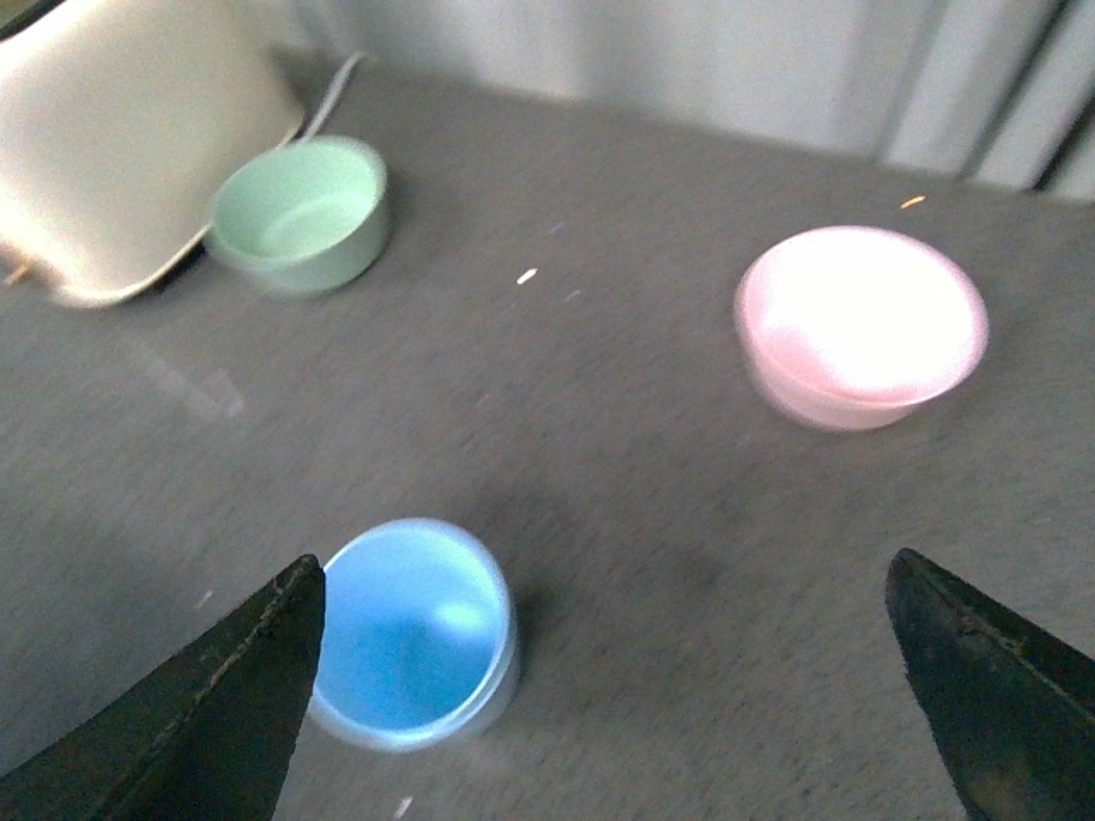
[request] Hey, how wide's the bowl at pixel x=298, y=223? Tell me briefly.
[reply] 4.7 inches, roughly.
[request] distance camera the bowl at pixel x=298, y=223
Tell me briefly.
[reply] Estimated at 19.8 inches.
